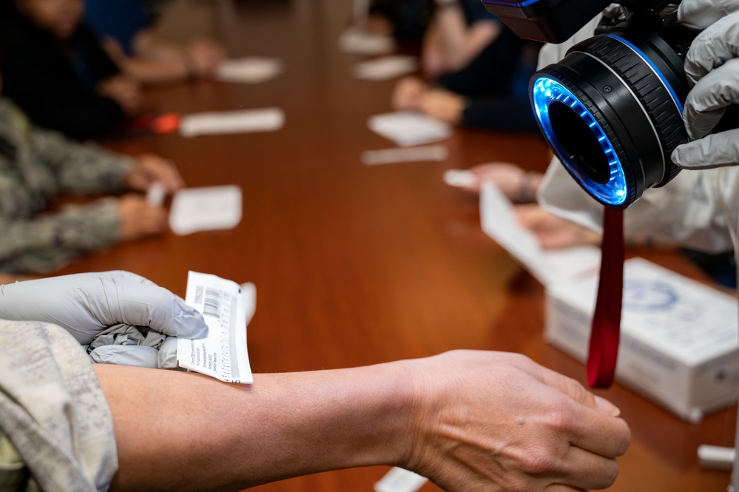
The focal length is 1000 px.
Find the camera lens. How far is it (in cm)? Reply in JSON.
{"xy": [615, 113], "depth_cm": 44.5}
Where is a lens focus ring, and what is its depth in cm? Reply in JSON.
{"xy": [644, 92], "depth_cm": 44.9}
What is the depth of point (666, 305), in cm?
60.8
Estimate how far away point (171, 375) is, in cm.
45.4
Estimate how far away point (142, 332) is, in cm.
46.3
